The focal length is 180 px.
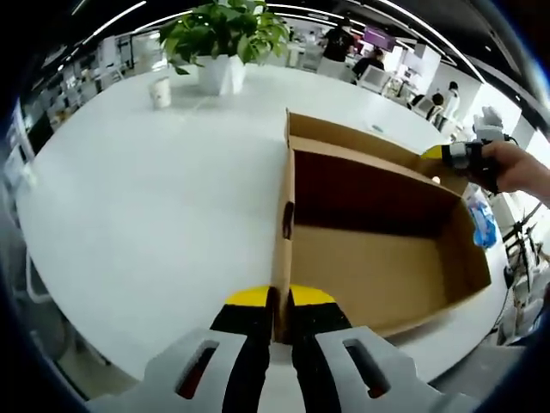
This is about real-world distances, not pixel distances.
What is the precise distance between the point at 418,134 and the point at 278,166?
649 mm

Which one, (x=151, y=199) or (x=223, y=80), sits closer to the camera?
(x=151, y=199)

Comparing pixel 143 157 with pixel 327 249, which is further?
pixel 143 157

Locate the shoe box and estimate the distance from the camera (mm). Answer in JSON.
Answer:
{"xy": [378, 258], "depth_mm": 193}

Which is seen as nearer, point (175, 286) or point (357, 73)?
point (175, 286)

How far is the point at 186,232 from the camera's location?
189mm

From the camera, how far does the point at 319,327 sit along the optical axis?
6.5 centimetres

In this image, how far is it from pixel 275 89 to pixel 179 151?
391 mm

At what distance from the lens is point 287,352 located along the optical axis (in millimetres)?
131

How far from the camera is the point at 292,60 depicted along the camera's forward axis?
7.705 feet

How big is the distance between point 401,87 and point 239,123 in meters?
4.029

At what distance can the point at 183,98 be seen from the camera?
41.2 centimetres

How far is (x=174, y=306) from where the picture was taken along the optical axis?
0.456 ft

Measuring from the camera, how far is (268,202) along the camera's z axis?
232 mm

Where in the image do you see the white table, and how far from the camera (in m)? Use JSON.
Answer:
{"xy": [146, 198], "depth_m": 0.206}

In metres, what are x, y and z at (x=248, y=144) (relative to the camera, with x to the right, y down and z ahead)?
(-0.057, -0.106, 0.301)

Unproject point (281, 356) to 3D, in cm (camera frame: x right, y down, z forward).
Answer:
(0.0, 14.2, 12.8)

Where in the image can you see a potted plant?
(222,39)

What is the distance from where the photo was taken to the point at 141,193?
0.209 m

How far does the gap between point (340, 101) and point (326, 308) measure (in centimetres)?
64.0
